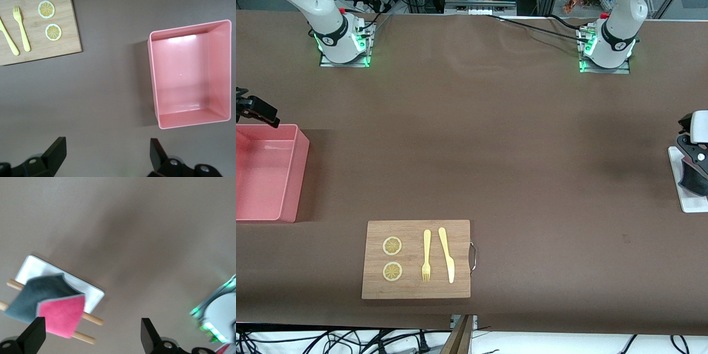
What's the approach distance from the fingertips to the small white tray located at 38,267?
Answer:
~11.2 in
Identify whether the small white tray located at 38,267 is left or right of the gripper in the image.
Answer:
left
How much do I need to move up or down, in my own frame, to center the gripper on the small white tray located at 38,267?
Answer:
up by 0.6 in
